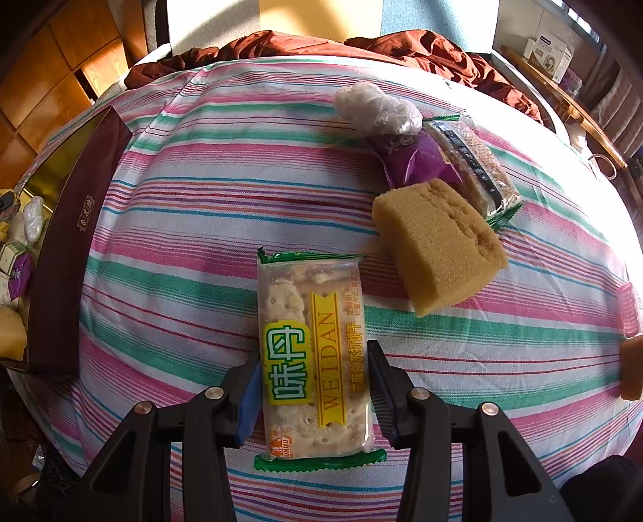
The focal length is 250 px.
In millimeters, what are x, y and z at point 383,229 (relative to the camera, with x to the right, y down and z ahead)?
(36, -28, 127)

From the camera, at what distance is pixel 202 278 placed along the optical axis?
136 mm

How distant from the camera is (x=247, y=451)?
0.342 ft

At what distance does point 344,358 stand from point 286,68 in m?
0.320

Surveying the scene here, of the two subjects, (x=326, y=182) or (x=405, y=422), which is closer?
(x=405, y=422)

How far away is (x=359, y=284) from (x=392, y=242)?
0.031 meters

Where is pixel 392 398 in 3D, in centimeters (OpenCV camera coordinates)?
(2.7, 4.1, 7.6)

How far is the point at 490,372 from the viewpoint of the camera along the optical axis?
11.6 cm

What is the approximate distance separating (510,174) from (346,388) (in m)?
0.241

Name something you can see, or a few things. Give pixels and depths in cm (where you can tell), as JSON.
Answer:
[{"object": "striped bedsheet", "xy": [201, 201], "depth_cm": 15.5}, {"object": "wrapped bar", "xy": [474, 169], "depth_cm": 14.3}, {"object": "green-edged cracker packet", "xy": [314, 353], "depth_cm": 10.1}, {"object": "yellow sponge", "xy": [438, 245], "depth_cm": 10.5}, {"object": "purple packet", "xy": [414, 157], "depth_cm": 13.3}, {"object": "clear plastic wad", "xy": [378, 107]}]

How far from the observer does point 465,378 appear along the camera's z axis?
116mm

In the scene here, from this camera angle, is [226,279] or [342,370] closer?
[342,370]

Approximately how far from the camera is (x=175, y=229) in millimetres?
147

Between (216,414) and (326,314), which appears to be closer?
(216,414)

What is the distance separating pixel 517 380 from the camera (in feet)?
0.367

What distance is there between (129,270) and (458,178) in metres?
0.239

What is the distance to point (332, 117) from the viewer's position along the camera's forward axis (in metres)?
0.183

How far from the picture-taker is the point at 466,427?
0.201 feet
